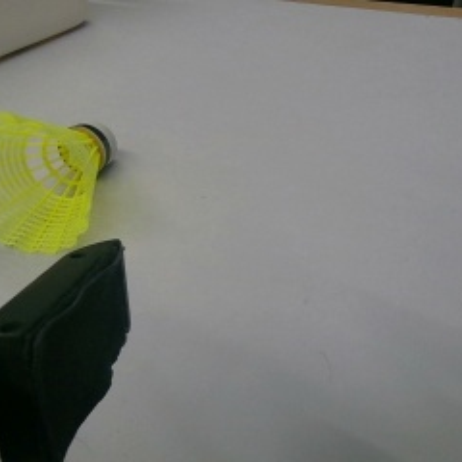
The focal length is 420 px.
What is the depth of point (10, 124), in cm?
18.3
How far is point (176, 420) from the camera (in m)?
0.132
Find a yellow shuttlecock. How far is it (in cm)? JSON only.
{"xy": [25, 164], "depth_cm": 20.3}
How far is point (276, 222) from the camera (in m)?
0.197
